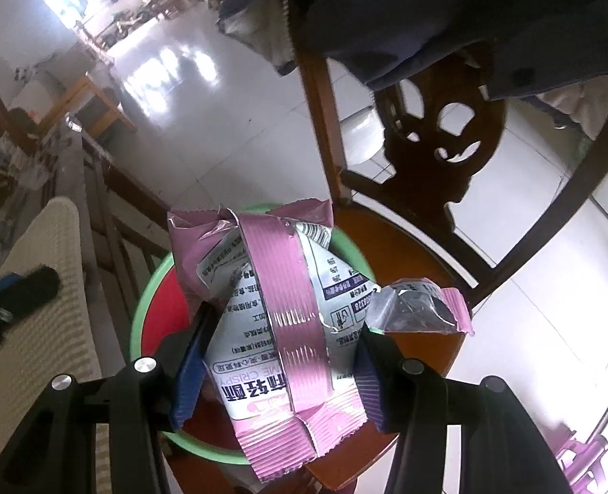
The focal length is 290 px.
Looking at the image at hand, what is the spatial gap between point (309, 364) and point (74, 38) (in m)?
3.882

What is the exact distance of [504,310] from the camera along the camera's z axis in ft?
2.445

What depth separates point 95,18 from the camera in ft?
9.173

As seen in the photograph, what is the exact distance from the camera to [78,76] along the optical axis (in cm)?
197.1

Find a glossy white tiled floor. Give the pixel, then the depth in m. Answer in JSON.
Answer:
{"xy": [204, 139], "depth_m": 1.432}

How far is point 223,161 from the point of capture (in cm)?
131.4

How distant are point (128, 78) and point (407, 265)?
3349 millimetres

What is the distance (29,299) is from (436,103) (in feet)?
1.196

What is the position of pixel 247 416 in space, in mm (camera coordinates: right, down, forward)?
(-18, 60, 89)

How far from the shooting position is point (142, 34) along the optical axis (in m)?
3.252

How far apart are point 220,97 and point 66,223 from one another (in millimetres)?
1590

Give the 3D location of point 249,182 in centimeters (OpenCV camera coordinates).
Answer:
(-23.0, -27.3, 121.2)

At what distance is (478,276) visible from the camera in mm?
390

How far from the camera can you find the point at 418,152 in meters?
0.335

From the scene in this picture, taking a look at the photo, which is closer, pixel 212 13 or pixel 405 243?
pixel 405 243

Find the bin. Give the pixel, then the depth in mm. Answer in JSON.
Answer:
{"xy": [142, 303], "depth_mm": 274}

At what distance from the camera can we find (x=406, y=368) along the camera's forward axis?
0.072m

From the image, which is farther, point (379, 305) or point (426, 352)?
point (426, 352)

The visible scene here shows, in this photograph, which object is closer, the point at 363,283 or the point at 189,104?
the point at 363,283

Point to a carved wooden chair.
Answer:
[442, 125]
